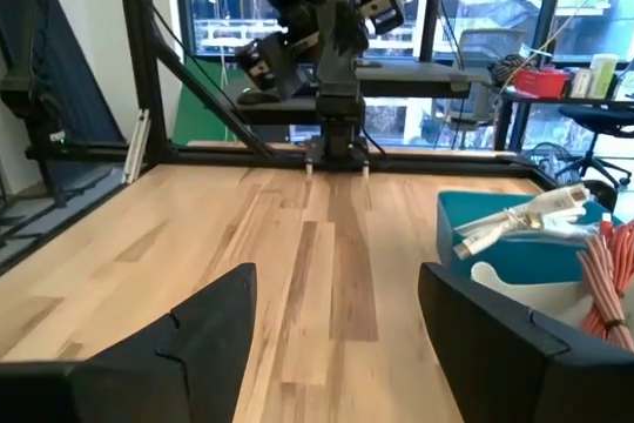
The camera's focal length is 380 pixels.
<question>Which side of the fingers is the teal bin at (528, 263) on, and how far over? Report lengths in millimetres. Roughly is fine.</question>
<answer>right 192 millimeters</answer>
<question>Project the fingertip-to-teal bin vector onto the approach axis: how long is it? Report lengths in millimetres. Roughly is fine.</question>
<answer>214 millimeters</answer>
